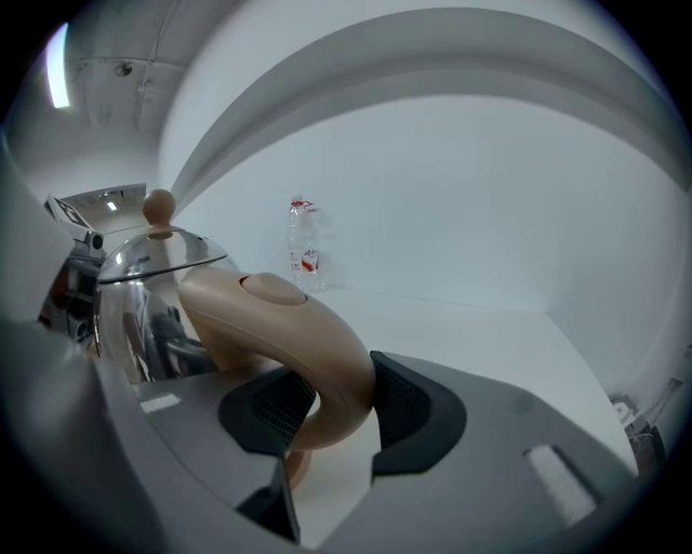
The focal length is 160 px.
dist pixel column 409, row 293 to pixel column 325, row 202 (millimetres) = 370
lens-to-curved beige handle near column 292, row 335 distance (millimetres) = 70
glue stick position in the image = not in view
